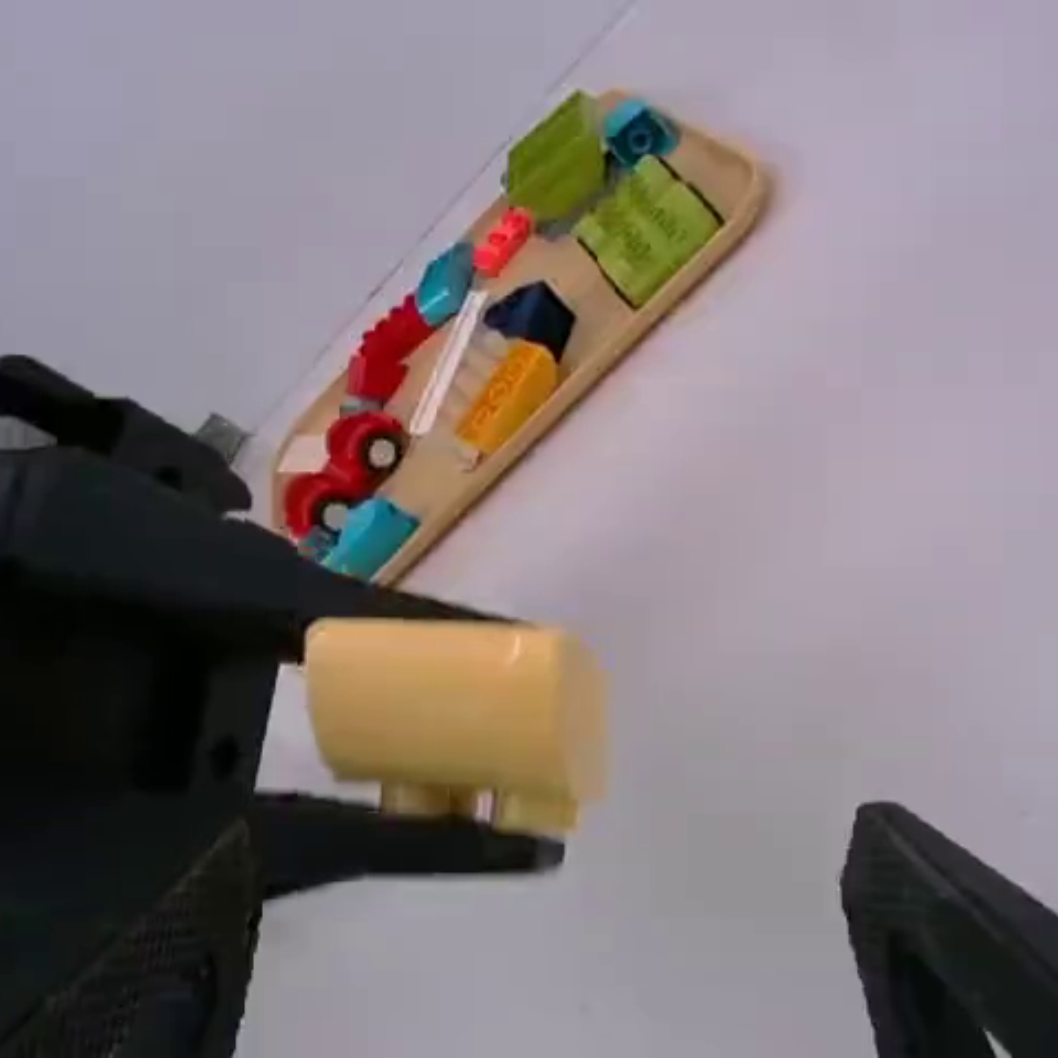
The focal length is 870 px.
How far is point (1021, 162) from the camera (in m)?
0.320
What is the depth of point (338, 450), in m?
0.548
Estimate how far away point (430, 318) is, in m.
0.612
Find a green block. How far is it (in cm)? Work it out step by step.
Position in the image: (556, 164)
Edge pixels: (515, 204), (597, 131)
Apparent size = √((597 − 515)² + (204 − 131)²) = 110 px
Real size ≈ 6.4 cm
Distance = focal length × real size / apparent size = 870 × 6.4 / 110 = 50.6 cm
